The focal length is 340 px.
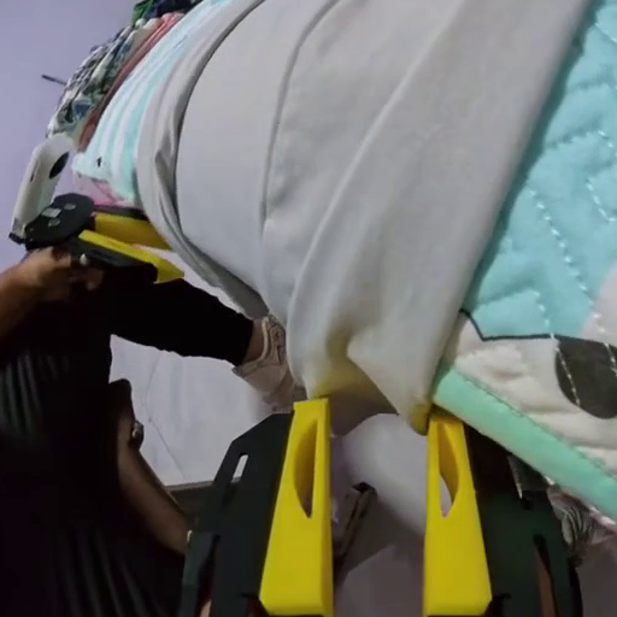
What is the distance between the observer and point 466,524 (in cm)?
5.8

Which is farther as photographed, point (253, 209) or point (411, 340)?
point (253, 209)

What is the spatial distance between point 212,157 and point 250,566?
0.210 meters

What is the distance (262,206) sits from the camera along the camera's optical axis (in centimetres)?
15.5

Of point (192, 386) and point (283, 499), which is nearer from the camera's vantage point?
point (283, 499)

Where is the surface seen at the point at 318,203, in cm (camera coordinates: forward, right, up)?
(12.5, 0.3, 3.9)

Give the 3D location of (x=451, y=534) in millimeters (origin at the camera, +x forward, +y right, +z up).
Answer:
(57, 30, -48)

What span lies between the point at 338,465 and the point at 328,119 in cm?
75.4

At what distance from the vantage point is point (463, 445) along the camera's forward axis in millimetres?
82

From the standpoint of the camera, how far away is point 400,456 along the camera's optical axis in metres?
0.644

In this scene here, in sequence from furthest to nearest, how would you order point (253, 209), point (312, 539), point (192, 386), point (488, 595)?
point (192, 386) > point (253, 209) > point (312, 539) > point (488, 595)

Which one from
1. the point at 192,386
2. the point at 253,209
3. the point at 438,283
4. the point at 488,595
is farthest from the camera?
the point at 192,386

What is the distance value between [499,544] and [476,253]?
0.245 ft

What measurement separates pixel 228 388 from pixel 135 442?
707 mm

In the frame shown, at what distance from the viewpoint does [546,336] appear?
0.072m

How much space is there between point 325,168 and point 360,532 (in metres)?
0.765

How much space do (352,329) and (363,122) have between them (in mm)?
71

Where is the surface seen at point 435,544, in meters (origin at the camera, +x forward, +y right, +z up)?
(0.055, 0.026, -0.049)

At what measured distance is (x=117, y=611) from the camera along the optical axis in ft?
0.526

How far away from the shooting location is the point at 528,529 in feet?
0.175

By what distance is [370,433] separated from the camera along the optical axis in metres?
0.705

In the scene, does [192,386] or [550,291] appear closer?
[550,291]

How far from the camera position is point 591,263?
6.3 cm
